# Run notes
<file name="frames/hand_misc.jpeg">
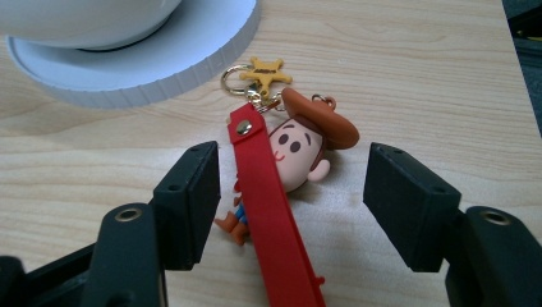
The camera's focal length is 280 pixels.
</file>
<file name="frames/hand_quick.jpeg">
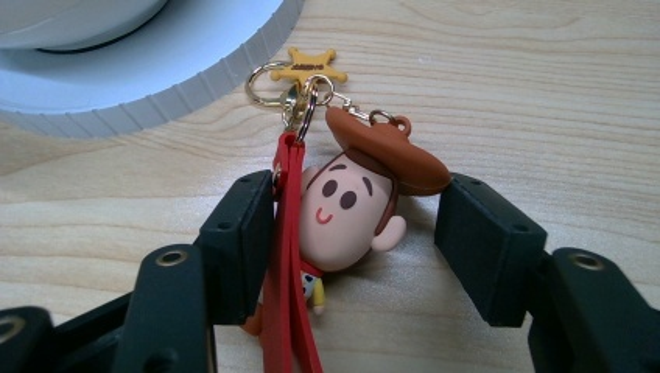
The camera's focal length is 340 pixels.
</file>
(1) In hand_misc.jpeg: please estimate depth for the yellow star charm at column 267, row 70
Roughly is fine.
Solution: The depth at the yellow star charm at column 267, row 70 is 0.16 m.
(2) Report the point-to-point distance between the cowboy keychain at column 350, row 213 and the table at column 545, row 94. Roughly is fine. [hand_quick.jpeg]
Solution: The straight-line distance between the cowboy keychain at column 350, row 213 and the table at column 545, row 94 is 0.10 m.
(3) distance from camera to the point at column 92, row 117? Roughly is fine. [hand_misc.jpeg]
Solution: Relative to the camera, the point at column 92, row 117 sits at a depth of 0.16 m.
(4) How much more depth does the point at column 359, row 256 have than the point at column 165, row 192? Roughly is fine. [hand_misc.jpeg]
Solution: Behind the point at column 165, row 192, at a greater camera distance, sits the point at column 359, row 256, by 0.05 m.
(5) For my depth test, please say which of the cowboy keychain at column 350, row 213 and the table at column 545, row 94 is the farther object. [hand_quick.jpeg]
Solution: From the camera's viewpoint, the farther of the cowboy keychain at column 350, row 213 and the table at column 545, row 94 is the table.
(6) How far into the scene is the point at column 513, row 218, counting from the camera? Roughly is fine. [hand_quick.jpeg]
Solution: Looking through the camera, the point at column 513, row 218 is about 0.07 m away.
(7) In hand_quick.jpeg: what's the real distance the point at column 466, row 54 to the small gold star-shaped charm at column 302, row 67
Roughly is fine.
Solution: distance from the point at column 466, row 54 to the small gold star-shaped charm at column 302, row 67 is roughly 0.07 m
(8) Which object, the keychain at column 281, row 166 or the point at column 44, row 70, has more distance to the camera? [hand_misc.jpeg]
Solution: Of the keychain at column 281, row 166 and the point at column 44, row 70, the one farther from the camera is the point at column 44, row 70.
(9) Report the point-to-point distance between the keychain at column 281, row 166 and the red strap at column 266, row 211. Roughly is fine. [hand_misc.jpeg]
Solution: In the real scene, the keychain at column 281, row 166 and the red strap at column 266, row 211 are separated by 0.02 m, point to point.
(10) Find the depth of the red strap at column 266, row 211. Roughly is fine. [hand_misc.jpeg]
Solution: The red strap at column 266, row 211 lies at roughly 0.10 m from the camera.
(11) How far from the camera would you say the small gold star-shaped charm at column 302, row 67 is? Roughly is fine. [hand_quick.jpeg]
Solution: Along the camera's viewing axis, the small gold star-shaped charm at column 302, row 67 is 0.14 m out.
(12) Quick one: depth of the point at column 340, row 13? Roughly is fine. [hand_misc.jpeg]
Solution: The point at column 340, row 13 lies at roughly 0.19 m from the camera.
